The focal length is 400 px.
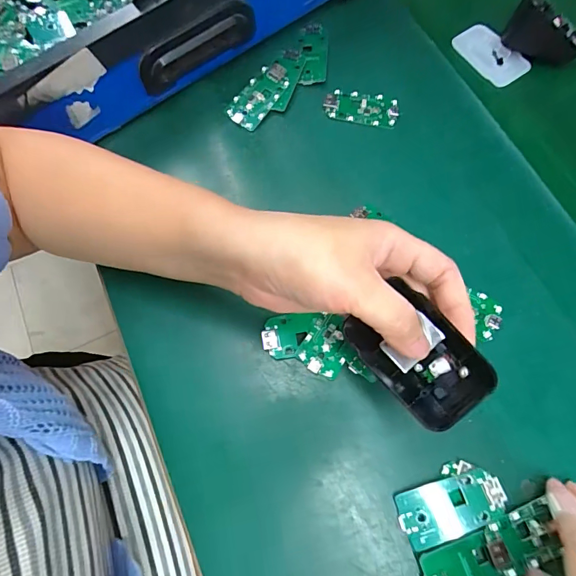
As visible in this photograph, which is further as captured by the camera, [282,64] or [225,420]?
[282,64]

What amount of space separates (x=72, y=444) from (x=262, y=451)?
0.368 feet

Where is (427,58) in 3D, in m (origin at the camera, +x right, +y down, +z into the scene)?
(0.124, -0.204, 0.352)

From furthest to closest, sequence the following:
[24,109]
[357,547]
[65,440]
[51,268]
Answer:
[51,268] > [24,109] > [357,547] > [65,440]

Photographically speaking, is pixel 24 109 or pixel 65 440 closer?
pixel 65 440

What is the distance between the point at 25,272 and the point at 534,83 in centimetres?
152.4

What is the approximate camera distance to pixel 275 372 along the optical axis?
0.278m

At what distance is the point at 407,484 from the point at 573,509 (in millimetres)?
87

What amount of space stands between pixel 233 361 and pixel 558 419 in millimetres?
222

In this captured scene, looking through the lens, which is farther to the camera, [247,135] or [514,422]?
[247,135]

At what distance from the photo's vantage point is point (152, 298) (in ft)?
1.000

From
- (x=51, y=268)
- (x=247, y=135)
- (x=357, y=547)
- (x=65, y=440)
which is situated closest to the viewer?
(x=65, y=440)

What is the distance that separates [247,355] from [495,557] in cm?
19.0

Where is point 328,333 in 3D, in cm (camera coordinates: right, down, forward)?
(2.9, 3.2, 28.0)

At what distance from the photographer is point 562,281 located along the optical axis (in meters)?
0.291

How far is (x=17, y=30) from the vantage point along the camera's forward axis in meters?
0.329

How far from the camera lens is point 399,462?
0.852 feet

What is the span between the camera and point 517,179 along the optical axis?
0.306m

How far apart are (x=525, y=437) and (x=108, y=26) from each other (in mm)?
389

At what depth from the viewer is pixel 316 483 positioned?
258 mm

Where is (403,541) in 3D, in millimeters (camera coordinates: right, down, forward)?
(70, 153, 244)

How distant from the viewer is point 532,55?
364 mm

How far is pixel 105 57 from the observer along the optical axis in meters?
0.282
